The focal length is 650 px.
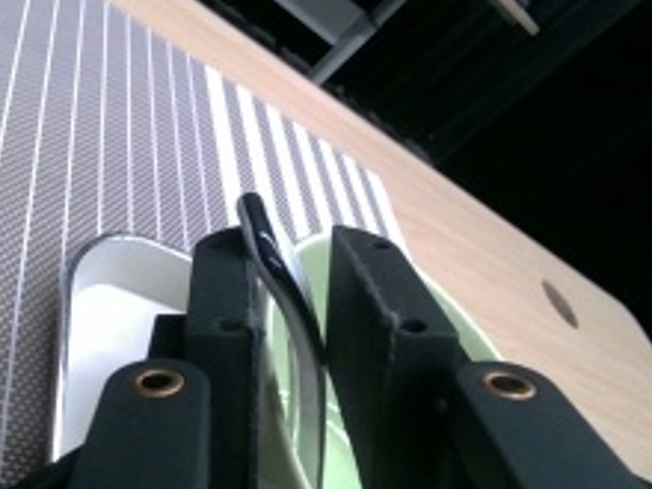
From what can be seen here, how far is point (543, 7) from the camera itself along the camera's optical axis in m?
2.556

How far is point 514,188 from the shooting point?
6.046 feet

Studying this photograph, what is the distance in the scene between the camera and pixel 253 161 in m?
0.327

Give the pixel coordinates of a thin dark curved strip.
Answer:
[285, 312]

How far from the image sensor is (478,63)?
8.809 feet

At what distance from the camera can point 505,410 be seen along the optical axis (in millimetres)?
68

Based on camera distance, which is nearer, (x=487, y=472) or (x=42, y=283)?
(x=487, y=472)

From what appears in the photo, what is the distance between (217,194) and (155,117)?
45 mm

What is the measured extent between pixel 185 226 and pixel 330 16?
201.8cm

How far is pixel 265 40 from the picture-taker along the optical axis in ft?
8.072

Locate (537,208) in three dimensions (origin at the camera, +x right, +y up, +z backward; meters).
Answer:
(0.551, 0.095, -1.796)

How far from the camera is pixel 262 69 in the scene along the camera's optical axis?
0.411 meters

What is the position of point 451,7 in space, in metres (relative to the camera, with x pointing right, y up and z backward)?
(0.462, 0.890, -2.487)

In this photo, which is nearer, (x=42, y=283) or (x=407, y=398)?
(x=407, y=398)

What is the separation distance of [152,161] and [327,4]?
198.4 cm

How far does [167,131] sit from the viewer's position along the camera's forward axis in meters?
0.282

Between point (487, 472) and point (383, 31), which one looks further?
point (383, 31)

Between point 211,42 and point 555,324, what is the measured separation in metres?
0.358
